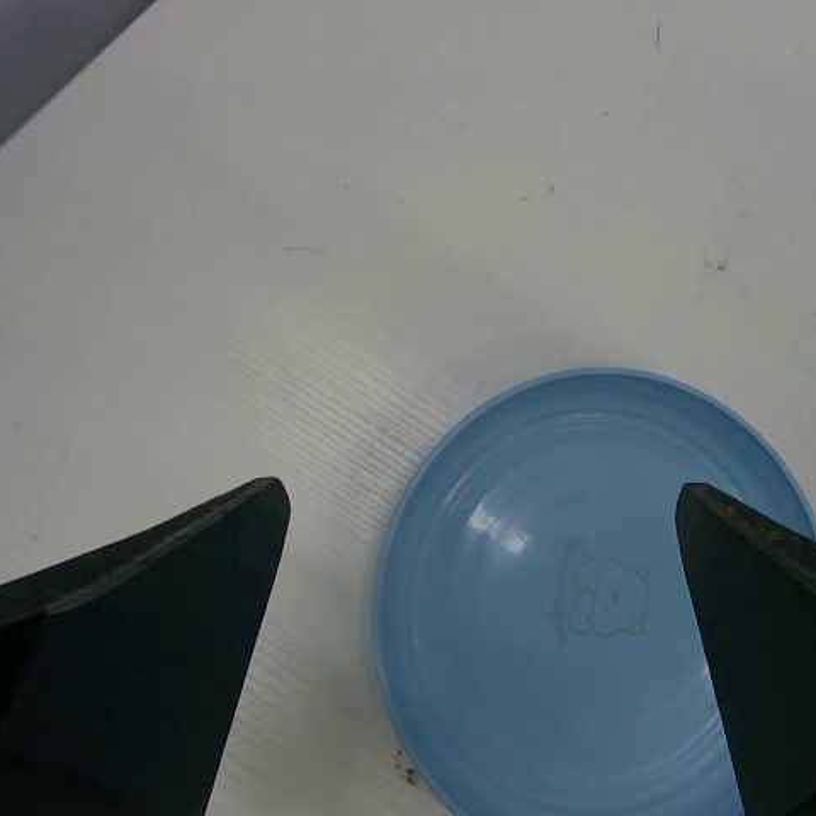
1. What's the straight-line gap from fingertip to the blue plate located at [582, 597]?
A) 3.4 centimeters
B) 15.3 centimeters
C) 7.2 centimeters
D) 32.5 centimeters
B) 15.3 centimeters
